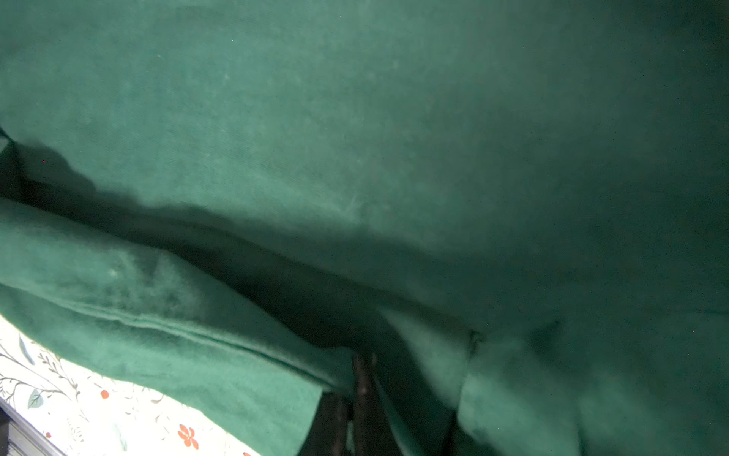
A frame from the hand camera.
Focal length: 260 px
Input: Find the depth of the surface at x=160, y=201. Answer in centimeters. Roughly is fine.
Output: 13
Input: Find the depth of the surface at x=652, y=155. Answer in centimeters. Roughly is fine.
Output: 8
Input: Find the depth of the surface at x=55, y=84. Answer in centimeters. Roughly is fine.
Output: 13
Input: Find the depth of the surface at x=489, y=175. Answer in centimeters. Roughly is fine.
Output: 9
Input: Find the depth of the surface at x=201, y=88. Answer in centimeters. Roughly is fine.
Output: 11
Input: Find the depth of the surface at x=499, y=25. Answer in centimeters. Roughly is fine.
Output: 9
